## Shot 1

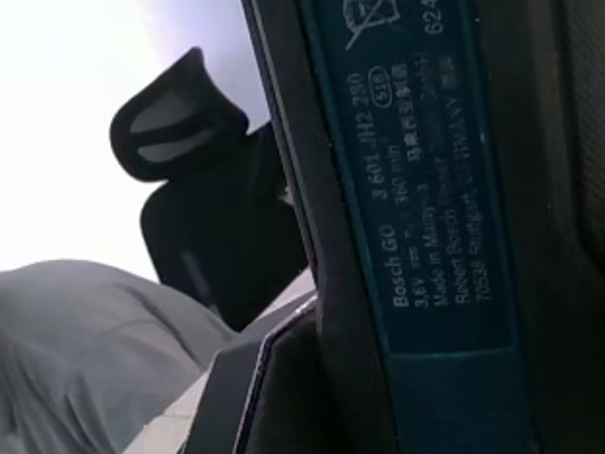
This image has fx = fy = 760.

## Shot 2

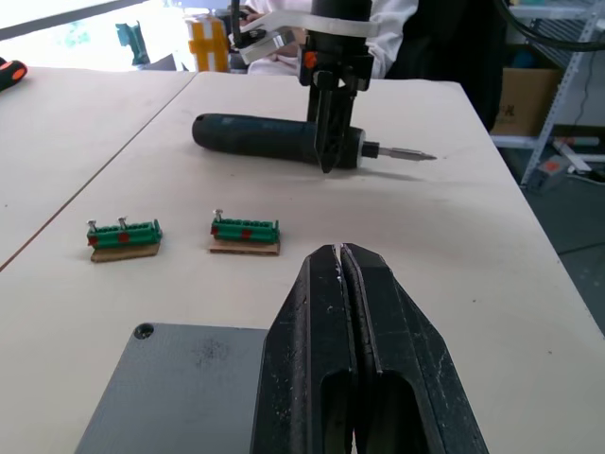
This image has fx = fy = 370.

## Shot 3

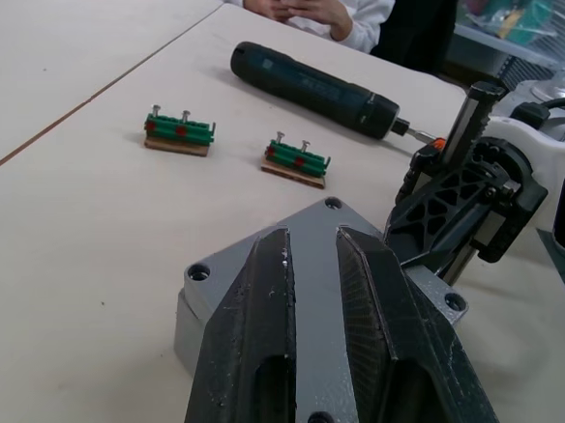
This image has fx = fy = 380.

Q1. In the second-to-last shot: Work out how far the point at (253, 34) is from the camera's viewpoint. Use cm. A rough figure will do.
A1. 28 cm.

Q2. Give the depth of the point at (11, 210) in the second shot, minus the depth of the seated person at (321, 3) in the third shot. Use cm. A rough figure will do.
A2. -47 cm.

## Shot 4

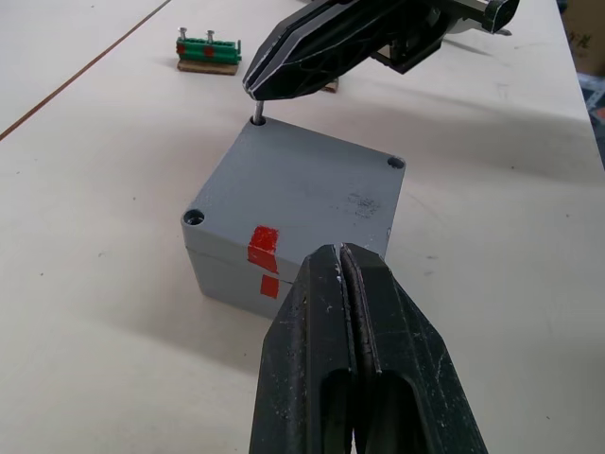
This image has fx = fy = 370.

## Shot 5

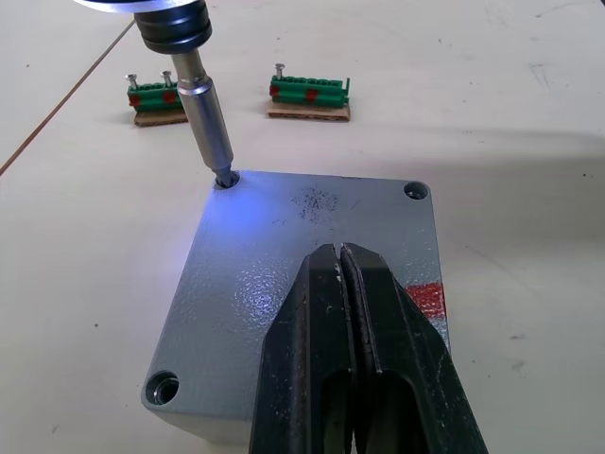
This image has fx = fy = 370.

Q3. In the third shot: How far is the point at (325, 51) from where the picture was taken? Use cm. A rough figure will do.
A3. 54 cm.

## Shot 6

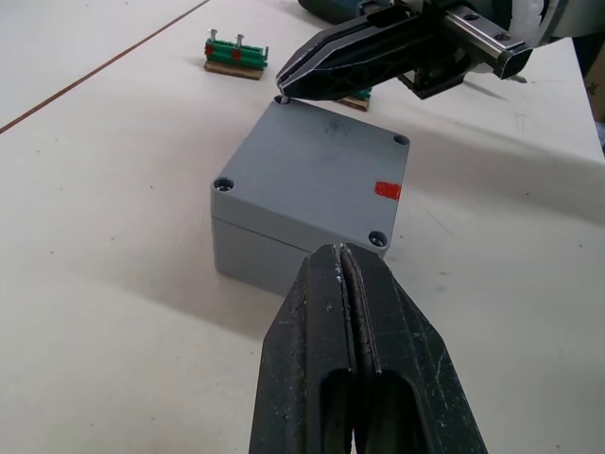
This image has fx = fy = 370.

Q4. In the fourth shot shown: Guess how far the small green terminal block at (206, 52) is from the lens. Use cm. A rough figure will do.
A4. 28 cm.

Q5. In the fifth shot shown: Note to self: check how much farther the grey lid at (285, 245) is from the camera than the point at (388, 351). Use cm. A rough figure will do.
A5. 5 cm.

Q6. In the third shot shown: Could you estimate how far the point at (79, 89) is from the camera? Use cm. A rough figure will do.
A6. 28 cm.

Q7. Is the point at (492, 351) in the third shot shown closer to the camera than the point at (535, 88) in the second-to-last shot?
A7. Yep.

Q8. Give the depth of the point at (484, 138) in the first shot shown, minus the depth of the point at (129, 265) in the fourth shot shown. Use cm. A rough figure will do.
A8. -12 cm.

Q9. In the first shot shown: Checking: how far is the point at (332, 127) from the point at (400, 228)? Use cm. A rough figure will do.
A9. 1 cm.

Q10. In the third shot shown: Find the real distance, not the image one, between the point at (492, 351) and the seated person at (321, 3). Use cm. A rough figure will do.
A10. 75 cm.

